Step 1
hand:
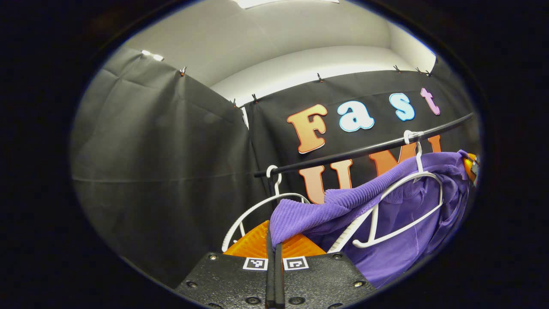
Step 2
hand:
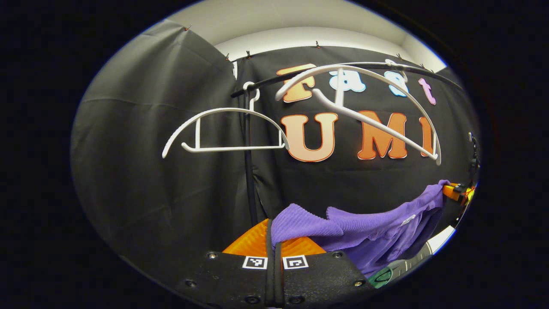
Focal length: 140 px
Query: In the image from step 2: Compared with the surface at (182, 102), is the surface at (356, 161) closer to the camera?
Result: no
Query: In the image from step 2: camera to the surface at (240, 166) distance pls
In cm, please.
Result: 76.4
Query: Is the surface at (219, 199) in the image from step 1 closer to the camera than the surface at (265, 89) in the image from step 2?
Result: yes
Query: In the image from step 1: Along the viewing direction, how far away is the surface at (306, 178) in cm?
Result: 80.4
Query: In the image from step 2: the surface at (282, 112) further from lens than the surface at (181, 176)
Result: yes
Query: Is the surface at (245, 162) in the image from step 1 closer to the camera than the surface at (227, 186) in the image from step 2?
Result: no
